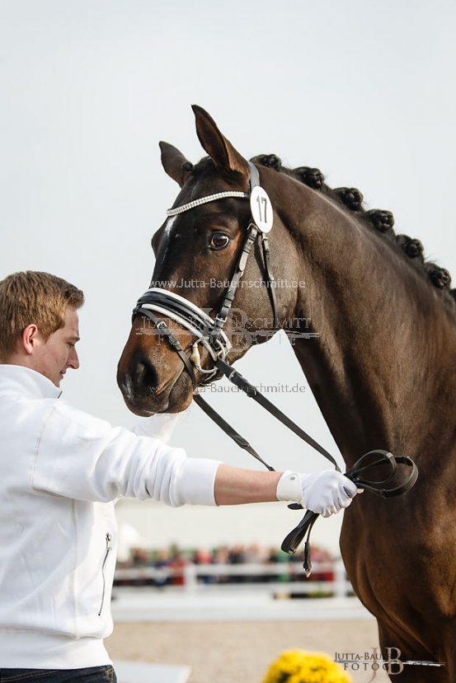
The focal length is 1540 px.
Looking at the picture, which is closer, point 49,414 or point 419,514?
point 49,414

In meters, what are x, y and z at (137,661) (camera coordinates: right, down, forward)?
(-1.49, 5.25, 25.19)

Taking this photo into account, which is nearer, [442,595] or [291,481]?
[291,481]

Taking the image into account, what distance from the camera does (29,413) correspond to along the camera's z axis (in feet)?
15.3

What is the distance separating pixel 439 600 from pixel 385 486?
533 mm

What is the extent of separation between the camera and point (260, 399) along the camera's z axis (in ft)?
20.9

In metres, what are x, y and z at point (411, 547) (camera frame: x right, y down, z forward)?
(0.73, 0.82, 6.08)

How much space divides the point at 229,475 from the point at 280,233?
8.13 feet

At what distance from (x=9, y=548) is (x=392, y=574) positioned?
207cm

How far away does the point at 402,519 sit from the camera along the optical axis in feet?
20.2

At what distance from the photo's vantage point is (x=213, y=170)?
263 inches

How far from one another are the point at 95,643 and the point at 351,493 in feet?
3.42

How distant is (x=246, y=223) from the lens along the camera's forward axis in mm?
6434

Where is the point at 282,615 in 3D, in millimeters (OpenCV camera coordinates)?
(1168, 5891, 32940)

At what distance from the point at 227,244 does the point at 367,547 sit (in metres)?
1.42

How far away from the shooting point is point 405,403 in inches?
255

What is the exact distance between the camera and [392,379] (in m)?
6.50

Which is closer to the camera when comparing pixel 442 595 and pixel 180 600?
pixel 442 595

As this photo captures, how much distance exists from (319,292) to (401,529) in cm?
112

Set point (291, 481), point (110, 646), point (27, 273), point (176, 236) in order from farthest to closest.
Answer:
point (110, 646) → point (176, 236) → point (27, 273) → point (291, 481)

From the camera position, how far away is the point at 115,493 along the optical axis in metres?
4.54

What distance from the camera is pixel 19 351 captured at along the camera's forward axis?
508 cm

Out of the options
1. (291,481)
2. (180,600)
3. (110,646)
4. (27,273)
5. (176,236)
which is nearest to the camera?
(291,481)
